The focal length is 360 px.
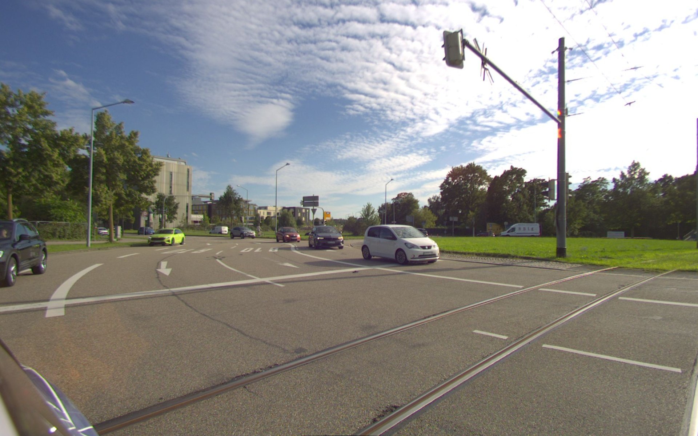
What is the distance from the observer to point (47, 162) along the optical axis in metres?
19.5

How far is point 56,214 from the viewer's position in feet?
129

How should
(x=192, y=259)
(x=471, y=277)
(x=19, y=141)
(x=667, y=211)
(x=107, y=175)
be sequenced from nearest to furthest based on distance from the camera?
1. (x=471, y=277)
2. (x=192, y=259)
3. (x=19, y=141)
4. (x=107, y=175)
5. (x=667, y=211)

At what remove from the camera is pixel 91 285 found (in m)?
9.04

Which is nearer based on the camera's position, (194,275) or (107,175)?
(194,275)

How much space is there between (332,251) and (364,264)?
299 inches

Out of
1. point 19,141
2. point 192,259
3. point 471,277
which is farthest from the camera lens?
point 19,141

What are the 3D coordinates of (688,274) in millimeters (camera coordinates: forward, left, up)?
(10240, -9727, -1593)

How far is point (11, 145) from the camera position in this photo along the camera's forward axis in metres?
19.5

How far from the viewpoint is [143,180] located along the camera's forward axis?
3180cm

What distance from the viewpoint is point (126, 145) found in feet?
94.7

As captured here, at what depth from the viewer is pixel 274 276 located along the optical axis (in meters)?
10.6

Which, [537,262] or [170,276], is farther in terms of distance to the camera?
[537,262]

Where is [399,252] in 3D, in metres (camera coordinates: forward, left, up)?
(13.47, -2.09, -1.29)

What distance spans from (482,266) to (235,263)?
30.4 feet

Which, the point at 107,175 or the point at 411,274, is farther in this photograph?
the point at 107,175

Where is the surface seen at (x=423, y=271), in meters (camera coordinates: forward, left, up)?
(11.29, -2.48, -1.66)

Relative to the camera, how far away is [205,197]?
4717cm

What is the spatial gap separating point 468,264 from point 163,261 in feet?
40.8

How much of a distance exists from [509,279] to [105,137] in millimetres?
31209

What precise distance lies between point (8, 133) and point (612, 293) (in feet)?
90.4

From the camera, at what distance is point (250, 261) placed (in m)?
15.4

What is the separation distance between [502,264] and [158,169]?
29.8 m
